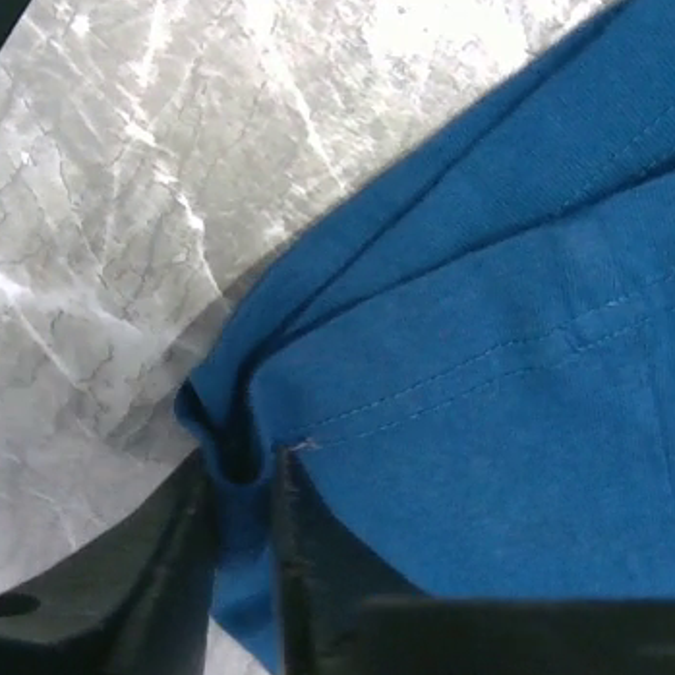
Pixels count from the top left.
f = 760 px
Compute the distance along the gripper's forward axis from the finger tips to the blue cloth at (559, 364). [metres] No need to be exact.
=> 0.01 metres
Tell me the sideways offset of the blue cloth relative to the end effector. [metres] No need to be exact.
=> right: 0.06 metres
